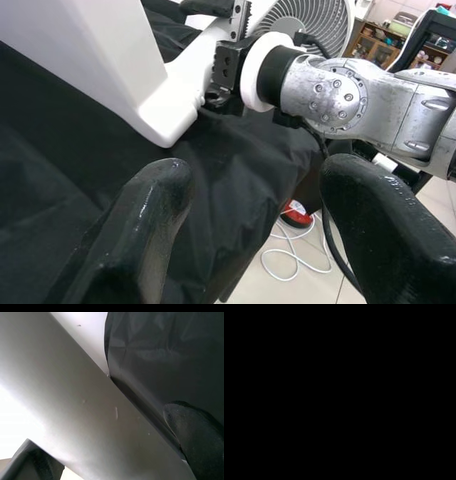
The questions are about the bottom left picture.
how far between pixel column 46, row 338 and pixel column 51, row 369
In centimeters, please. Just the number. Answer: 1.6
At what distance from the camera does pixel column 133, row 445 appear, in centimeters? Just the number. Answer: 6.5
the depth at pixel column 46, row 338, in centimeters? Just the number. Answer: 6.8
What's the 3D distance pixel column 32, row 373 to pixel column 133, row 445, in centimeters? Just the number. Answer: 5.7
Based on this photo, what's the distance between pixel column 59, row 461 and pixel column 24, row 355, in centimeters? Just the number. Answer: 5.2
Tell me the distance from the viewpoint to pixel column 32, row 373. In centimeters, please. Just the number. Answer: 6.5
